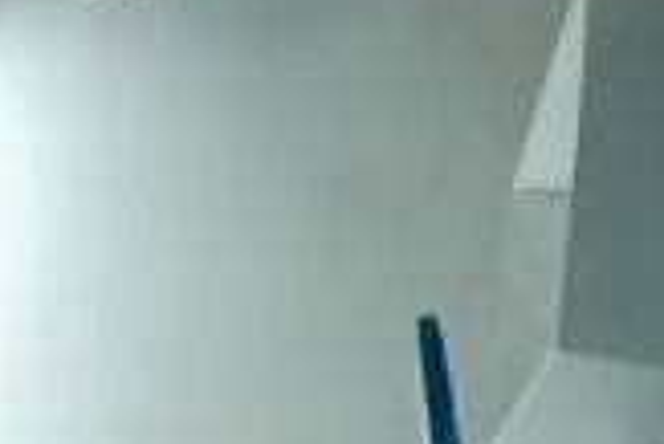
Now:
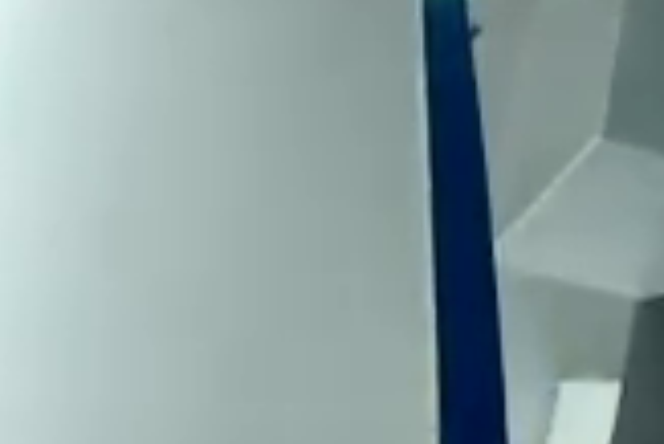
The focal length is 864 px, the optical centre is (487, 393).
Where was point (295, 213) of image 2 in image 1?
[311, 439]
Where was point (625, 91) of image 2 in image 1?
[572, 309]
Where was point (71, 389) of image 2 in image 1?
out of view
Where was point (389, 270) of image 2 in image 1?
out of view
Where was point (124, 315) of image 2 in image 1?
out of view
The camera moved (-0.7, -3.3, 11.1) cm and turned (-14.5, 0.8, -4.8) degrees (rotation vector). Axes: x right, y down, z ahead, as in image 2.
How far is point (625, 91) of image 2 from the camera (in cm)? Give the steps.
Match in image 1: (572, 309)
Lens distortion: too large to triangulate
Depth by eye: about 32.2 cm
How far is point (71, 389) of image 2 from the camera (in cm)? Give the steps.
Match in image 1: out of view, so can't triangulate
Depth by eye: about 150.5 cm
